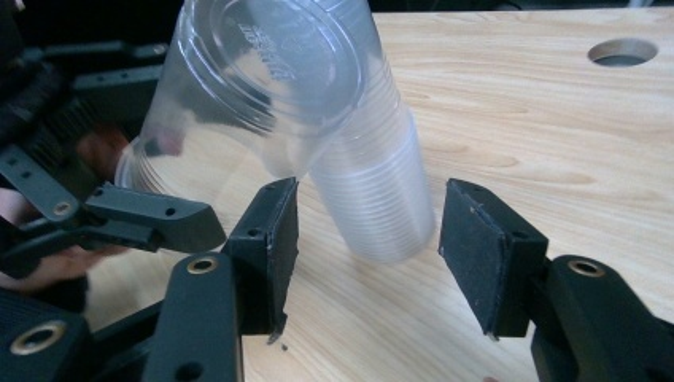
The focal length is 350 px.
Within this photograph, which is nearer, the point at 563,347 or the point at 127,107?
the point at 563,347

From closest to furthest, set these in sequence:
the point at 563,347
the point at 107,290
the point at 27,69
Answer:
the point at 563,347 < the point at 27,69 < the point at 107,290

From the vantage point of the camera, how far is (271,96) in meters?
0.108

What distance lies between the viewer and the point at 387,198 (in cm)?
19.9

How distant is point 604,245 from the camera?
207 mm

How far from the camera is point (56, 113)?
146mm

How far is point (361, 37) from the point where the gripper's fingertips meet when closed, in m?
0.080

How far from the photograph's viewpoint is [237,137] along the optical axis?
11.2 centimetres

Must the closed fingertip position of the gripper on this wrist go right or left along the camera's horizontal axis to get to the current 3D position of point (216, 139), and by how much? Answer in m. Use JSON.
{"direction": "left", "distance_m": 0.048}

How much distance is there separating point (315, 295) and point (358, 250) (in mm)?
44

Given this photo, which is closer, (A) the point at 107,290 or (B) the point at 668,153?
(B) the point at 668,153

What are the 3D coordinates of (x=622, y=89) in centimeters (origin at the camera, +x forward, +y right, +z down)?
(28.6, 23.9, -8.4)

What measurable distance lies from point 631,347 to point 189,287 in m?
0.070

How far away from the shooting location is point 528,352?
0.183 meters

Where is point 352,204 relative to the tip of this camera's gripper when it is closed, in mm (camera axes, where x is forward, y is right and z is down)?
(91, 0, 2)

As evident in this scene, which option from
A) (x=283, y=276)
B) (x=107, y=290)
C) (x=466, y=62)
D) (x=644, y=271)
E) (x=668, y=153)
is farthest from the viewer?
(x=466, y=62)

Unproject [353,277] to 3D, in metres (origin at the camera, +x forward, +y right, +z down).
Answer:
(0.248, 0.012, 0.062)

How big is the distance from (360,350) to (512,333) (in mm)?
151

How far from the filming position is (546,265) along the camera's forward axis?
0.233 ft

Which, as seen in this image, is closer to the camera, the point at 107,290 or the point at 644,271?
the point at 644,271

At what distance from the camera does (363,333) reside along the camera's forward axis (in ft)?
0.714

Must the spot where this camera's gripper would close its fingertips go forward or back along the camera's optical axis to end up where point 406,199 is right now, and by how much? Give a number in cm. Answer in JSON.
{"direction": "forward", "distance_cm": 9.4}

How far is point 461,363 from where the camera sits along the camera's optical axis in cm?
18.9

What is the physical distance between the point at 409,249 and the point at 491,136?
137 mm

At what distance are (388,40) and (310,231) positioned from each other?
327 millimetres

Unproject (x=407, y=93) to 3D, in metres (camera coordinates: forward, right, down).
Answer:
(0.383, 0.079, -0.108)

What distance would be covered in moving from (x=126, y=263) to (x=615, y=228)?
402 millimetres
